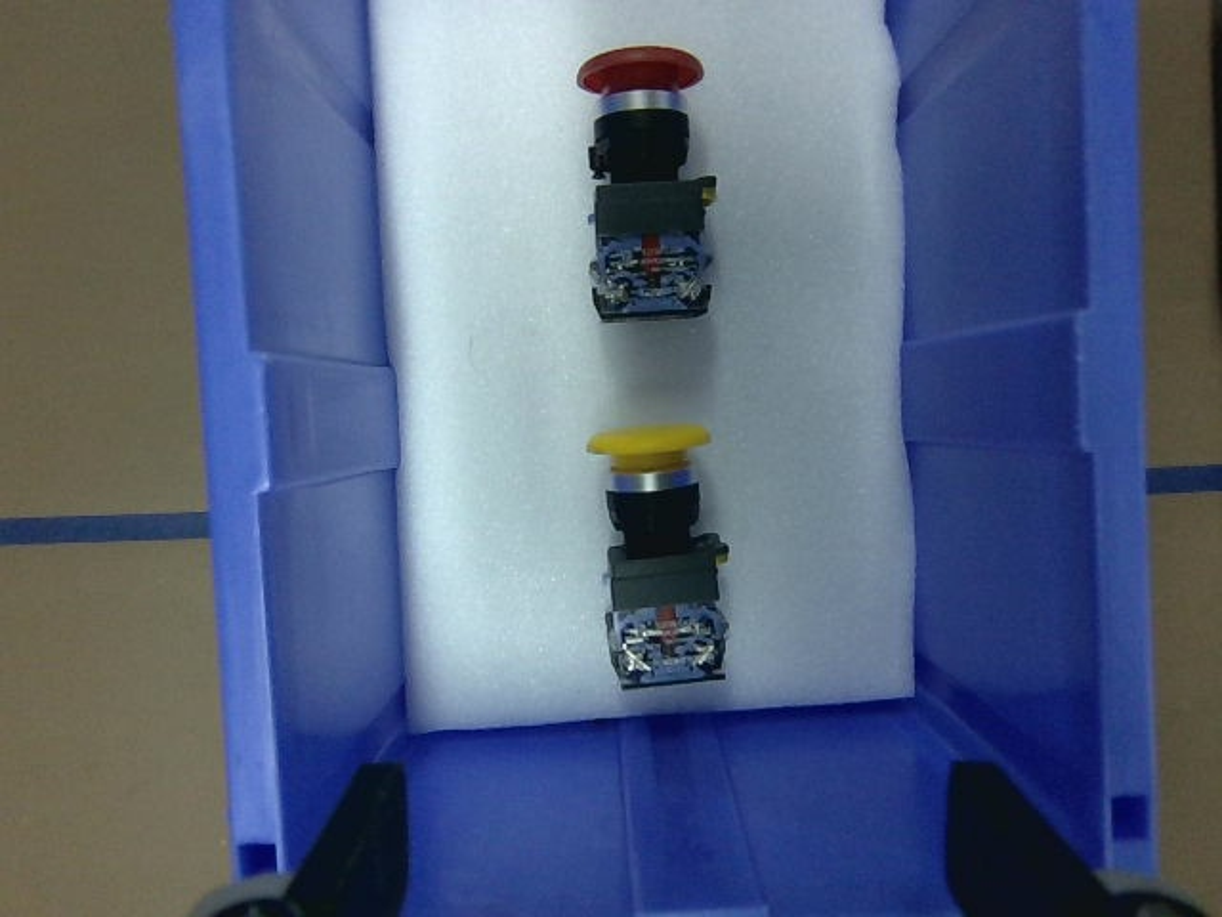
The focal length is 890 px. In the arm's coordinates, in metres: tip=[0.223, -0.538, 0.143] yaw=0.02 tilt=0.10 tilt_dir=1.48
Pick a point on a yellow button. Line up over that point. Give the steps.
Yellow button: at (655, 554)
Where the gripper would land: (656, 647)
Error right in the image ≈ 0.001 m
Error up in the image ≈ 0.027 m
Image right, in the arm's axes = (cos(yaw), sin(yaw)) = (cos(0.02), sin(0.02)) = (1.000, 0.020)
Image up, in the arm's axes = (-sin(yaw), cos(yaw)) = (-0.020, 1.000)
Move = error right · image right + error up · image up = 0.001 · (1.000, 0.020) + 0.027 · (-0.020, 1.000) = (0.000, 0.027) m
Target = tip + move = (0.223, -0.538) + (0.000, 0.027) = (0.223, -0.511) m
Distance to move = √(0.000² + 0.027²) = 0.027 m
Lined up already (within 0.02 m)? 0.027 ≥ 0.02, so no
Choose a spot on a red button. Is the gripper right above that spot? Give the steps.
Red button: at (648, 182)
Where the gripper would land: (656, 647)
Error right in the image ≈ 0.000 m
Error up in the image ≈ 0.139 m
Image right, in the arm's axes = (cos(yaw), sin(yaw)) = (cos(0.02), sin(0.02)) = (1.000, 0.020)
Image up, in the arm's axes = (-sin(yaw), cos(yaw)) = (-0.020, 1.000)
Move = error right · image right + error up · image up = 0.000 · (1.000, 0.020) + 0.139 · (-0.020, 1.000) = (-0.003, 0.139) m
Target = tip + move = (0.223, -0.538) + (-0.003, 0.139) = (0.220, -0.399) m
Distance to move = √((-0.003)² + 0.139²) = 0.139 m
Lined up (within 0.02 m)? 0.139 ≥ 0.02, so no
